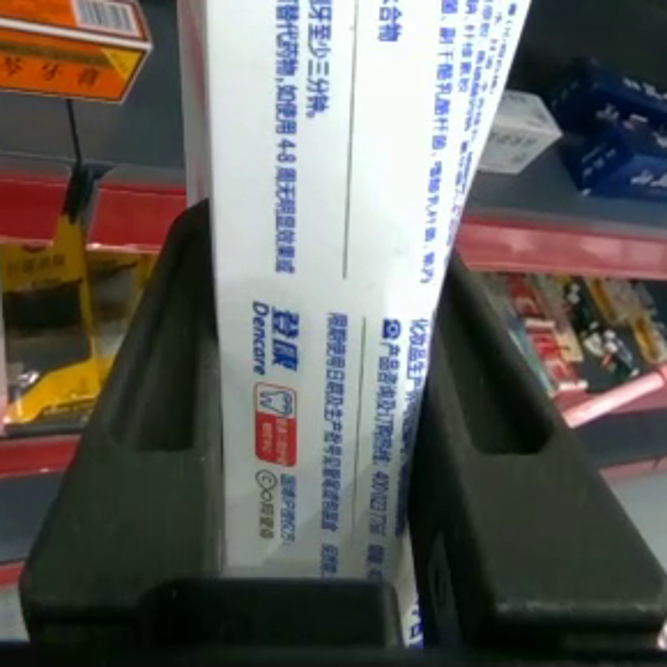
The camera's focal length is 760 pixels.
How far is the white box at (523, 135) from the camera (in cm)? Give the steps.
True span ~ 5.9 cm
Opposite edges: (511, 173), (537, 96)
Apparent span = sqrt((537 - 511)**2 + (173 - 96)**2) = 81 px
Depth = focal length * true span / apparent span = 760 * 5.9 / 81 = 55.4 cm
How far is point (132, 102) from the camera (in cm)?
42.7
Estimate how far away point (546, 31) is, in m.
0.768
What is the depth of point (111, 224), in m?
0.399
